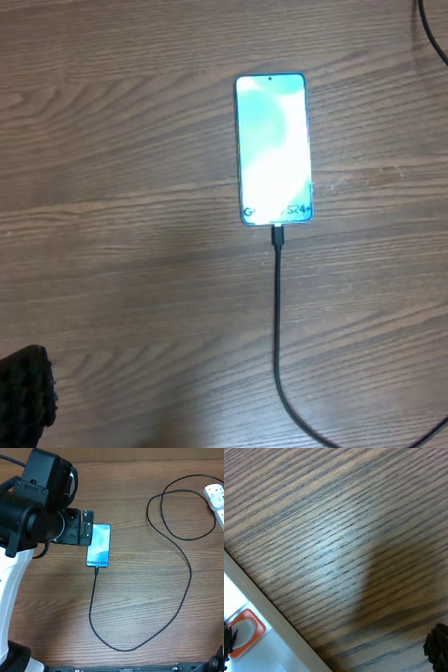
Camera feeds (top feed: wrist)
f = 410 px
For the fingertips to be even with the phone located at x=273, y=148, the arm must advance 347 millimeters.
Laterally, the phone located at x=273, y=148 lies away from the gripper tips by 27 millimeters to the right.
